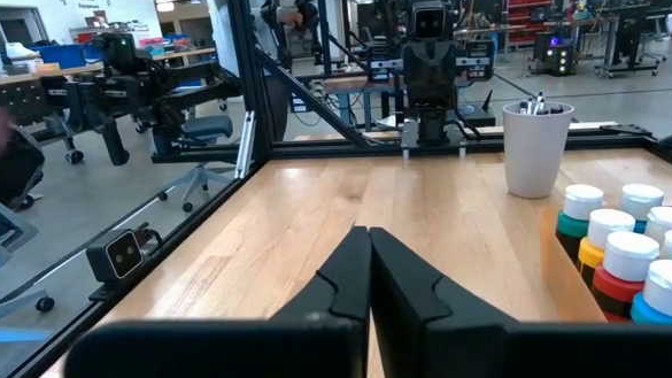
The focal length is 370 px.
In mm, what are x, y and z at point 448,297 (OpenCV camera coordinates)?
(20, 19, 66)

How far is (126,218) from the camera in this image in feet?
8.529

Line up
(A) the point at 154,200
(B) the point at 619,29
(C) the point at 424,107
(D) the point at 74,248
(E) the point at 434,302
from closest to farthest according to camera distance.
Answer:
(E) the point at 434,302, (C) the point at 424,107, (D) the point at 74,248, (A) the point at 154,200, (B) the point at 619,29

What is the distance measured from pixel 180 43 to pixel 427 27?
537.5 centimetres

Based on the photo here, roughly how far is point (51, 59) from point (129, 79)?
11.419ft

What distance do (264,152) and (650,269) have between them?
68.9 cm

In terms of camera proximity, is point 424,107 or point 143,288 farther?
point 424,107

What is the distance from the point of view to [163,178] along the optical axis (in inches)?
130.66

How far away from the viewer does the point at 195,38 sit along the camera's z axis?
5389mm

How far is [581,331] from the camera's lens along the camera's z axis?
0.113ft

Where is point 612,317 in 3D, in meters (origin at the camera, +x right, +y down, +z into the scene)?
(0.180, 0.084, 0.243)

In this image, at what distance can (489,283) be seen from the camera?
37.2 cm

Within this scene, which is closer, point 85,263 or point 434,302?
point 434,302

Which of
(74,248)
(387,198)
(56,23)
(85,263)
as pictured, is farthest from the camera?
(56,23)

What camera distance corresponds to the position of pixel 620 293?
24.0cm

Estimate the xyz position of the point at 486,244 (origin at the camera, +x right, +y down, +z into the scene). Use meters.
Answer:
(0.176, 0.064, 0.436)

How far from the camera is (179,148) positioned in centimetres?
88.3

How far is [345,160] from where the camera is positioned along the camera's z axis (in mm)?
762

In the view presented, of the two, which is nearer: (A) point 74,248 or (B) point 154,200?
(A) point 74,248

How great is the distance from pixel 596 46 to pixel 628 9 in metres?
0.549

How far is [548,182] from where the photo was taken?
512mm

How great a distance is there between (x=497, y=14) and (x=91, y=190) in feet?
18.239

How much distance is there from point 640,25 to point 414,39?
6.517 m
